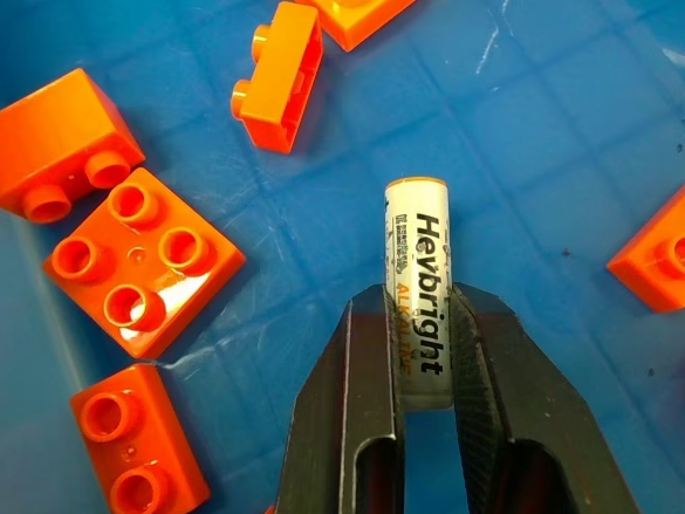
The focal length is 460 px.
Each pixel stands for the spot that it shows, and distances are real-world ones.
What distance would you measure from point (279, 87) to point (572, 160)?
3.19 inches

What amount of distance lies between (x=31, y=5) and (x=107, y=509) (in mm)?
142

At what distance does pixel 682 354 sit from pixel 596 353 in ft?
0.071

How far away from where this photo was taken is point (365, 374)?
0.068 meters

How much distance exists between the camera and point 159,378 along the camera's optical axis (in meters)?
0.110

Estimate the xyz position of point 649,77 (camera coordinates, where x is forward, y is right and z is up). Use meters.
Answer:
(0.132, 0.089, 0.052)

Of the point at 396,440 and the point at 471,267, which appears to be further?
the point at 471,267

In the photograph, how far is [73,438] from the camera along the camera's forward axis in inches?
4.18

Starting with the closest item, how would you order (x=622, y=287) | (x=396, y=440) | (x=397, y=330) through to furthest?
(x=396, y=440) → (x=397, y=330) → (x=622, y=287)

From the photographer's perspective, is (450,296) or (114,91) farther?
(114,91)

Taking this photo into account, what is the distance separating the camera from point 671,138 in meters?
0.127

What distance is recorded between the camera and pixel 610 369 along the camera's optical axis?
0.370 feet

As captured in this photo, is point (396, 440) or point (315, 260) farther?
point (315, 260)

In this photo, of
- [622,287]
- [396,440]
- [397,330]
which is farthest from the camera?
[622,287]

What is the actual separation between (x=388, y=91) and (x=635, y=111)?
0.071 metres

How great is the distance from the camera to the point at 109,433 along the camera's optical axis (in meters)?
0.096

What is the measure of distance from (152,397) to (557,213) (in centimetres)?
11.0

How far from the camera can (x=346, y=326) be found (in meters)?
0.081

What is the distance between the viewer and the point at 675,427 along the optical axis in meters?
0.109

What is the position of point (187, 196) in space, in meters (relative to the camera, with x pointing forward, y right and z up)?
(0.123, -0.041, 0.016)

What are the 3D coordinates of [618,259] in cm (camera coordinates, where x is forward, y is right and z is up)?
(11.5, 7.0, -0.1)

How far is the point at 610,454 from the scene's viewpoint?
57 mm

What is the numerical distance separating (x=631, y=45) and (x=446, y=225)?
0.299 feet
